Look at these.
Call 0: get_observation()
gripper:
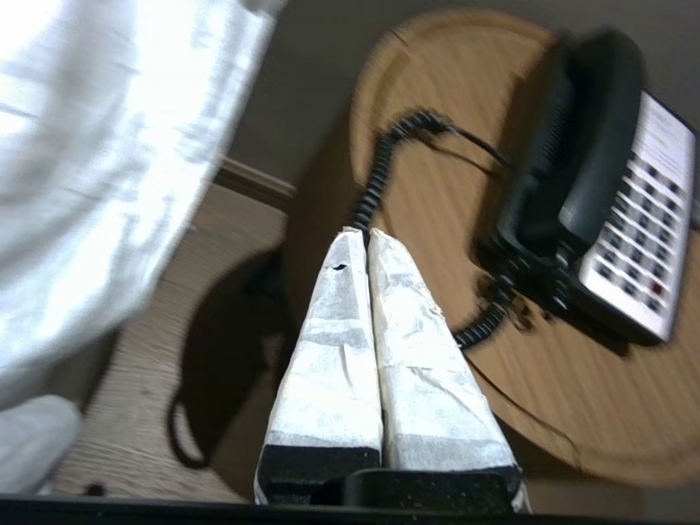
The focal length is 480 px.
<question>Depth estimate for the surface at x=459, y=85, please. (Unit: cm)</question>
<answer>39.5 cm.</answer>
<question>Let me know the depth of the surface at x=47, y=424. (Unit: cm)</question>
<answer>23.0 cm.</answer>
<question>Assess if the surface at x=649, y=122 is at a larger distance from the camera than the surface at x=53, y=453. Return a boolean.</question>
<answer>True</answer>
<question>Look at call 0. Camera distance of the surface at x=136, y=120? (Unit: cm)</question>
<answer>23.9 cm.</answer>
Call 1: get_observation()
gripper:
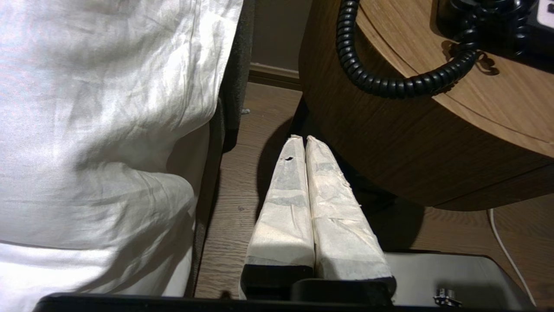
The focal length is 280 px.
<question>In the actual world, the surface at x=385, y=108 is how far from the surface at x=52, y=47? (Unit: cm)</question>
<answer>23.6 cm.</answer>
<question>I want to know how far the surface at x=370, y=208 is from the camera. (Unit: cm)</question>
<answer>80.2 cm.</answer>
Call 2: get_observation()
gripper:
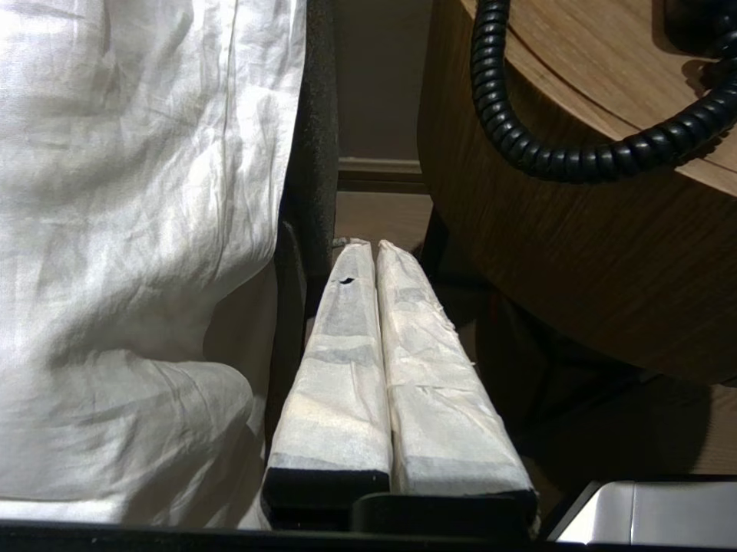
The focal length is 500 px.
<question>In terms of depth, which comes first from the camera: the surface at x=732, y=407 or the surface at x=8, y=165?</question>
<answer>The surface at x=8, y=165.</answer>
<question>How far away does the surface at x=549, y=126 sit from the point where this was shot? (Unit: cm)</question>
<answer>23.0 cm.</answer>
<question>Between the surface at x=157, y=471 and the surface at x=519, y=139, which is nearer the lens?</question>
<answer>The surface at x=157, y=471.</answer>
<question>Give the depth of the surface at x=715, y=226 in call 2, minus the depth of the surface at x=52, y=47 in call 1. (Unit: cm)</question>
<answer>8.0 cm.</answer>
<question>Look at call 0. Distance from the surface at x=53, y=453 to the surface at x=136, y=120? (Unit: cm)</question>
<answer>17.9 cm.</answer>
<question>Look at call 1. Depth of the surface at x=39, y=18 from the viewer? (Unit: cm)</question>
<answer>13.0 cm.</answer>
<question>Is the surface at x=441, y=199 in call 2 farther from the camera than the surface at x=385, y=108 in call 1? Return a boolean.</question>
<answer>True</answer>
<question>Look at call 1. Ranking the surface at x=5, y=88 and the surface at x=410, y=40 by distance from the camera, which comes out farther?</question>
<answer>The surface at x=410, y=40.</answer>
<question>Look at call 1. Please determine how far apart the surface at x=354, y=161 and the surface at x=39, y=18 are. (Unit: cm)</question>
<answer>30.3 cm.</answer>
